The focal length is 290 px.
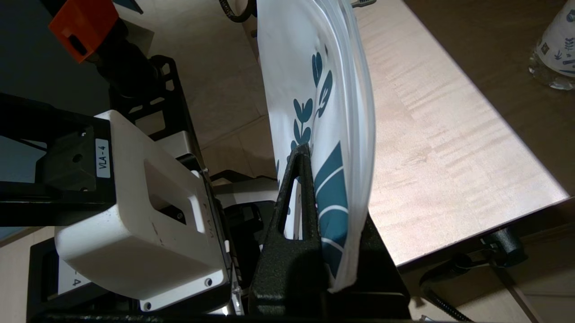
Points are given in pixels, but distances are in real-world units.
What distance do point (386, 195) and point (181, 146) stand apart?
38.0 centimetres

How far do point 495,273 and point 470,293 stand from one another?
0.324ft

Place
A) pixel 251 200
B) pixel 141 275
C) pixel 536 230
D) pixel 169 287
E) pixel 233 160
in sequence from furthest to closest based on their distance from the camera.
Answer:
pixel 233 160 → pixel 251 200 → pixel 169 287 → pixel 141 275 → pixel 536 230

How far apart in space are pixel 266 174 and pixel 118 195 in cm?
93.8

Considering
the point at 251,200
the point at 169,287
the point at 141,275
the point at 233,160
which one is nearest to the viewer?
the point at 141,275

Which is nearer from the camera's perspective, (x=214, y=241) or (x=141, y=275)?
(x=141, y=275)

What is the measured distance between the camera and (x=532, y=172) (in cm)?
27.0

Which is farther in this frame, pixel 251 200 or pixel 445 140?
pixel 251 200

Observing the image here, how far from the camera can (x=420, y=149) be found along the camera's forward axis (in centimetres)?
30.0

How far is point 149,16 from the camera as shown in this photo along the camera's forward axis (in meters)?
1.839

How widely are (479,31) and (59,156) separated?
46.2 centimetres

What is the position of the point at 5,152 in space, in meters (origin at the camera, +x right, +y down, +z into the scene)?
(-0.879, -0.027, 0.878)

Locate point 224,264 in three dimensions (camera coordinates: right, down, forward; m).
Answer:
(-0.102, 0.160, 0.447)

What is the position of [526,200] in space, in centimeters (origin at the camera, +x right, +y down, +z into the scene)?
(21.6, 3.6, 26.2)

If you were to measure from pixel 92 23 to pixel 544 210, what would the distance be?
2.039ft

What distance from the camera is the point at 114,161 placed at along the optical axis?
0.842 ft

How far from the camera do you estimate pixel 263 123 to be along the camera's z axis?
4.245 ft

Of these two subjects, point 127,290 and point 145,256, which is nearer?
point 145,256

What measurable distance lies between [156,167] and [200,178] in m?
0.161

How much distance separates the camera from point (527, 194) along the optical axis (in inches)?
10.36

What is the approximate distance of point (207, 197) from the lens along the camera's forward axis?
1.641 ft

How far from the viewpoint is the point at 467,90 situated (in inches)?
12.46

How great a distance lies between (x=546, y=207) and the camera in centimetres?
25.7
